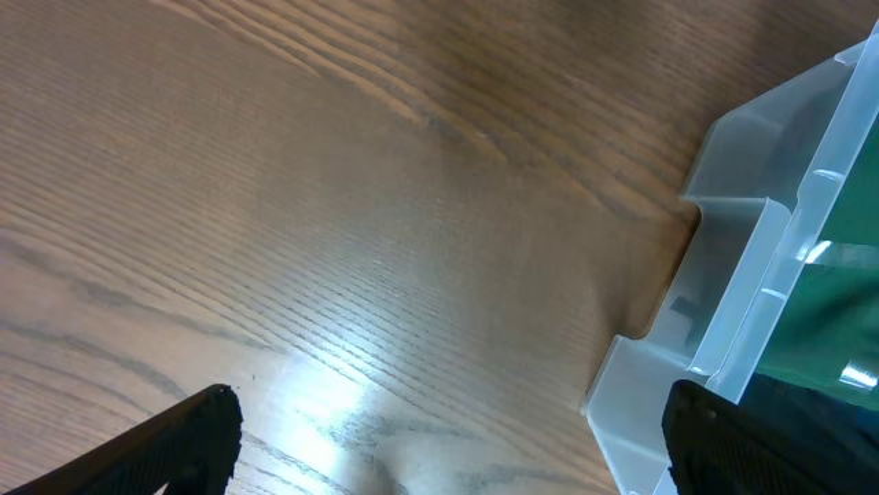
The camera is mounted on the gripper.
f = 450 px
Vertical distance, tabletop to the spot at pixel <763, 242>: 4.3in
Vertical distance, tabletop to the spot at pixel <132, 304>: 0.0in
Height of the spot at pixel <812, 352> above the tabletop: 3.7in
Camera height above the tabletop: 12.0in
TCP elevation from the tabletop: 8.3in
